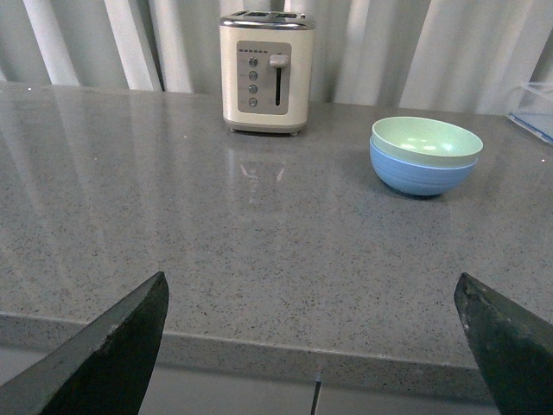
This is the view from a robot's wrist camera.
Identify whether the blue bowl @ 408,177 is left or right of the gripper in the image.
right
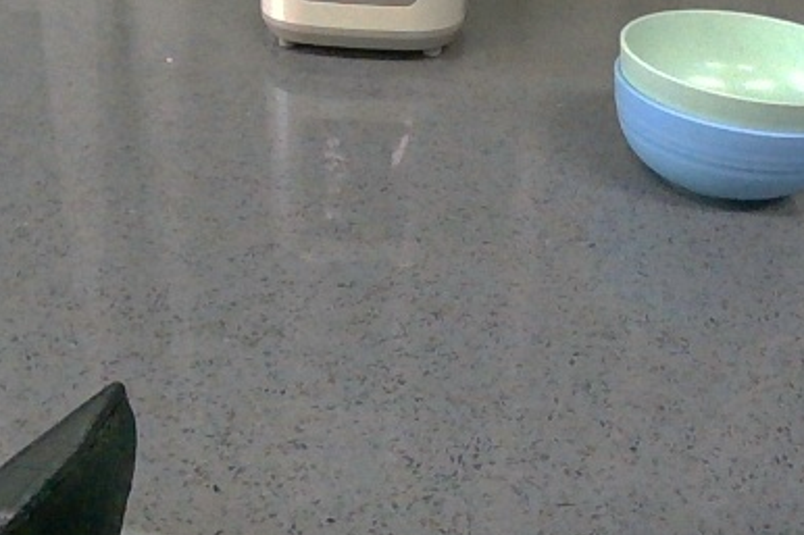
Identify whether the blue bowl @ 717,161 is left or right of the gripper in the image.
right
